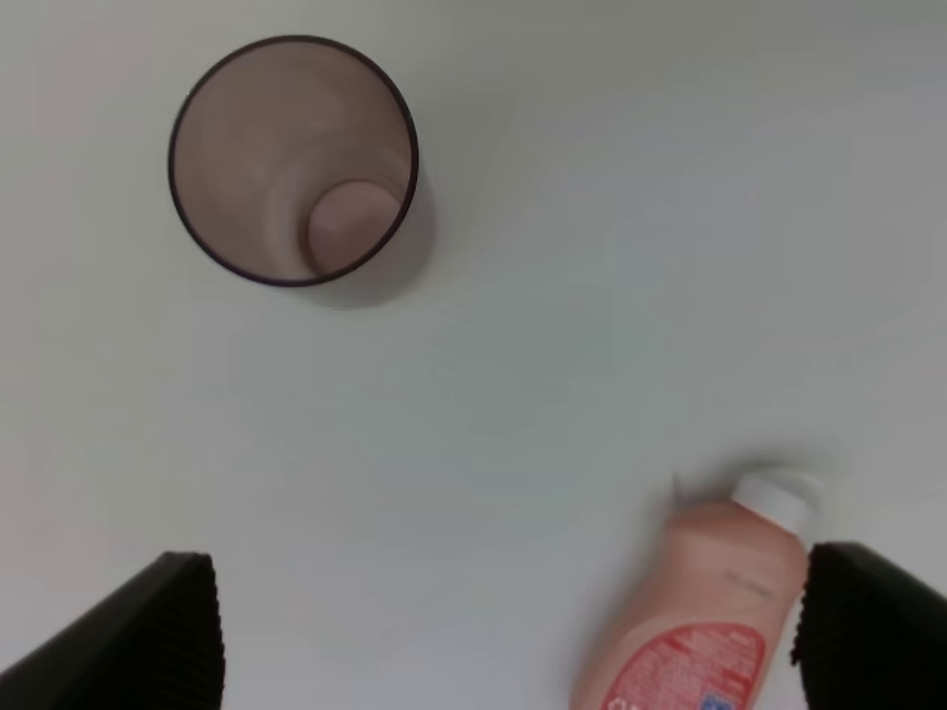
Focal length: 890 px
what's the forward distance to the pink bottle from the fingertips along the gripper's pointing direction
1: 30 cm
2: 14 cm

2

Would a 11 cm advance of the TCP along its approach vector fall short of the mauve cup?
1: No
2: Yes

2

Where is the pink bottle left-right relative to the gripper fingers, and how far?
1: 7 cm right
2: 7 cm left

1

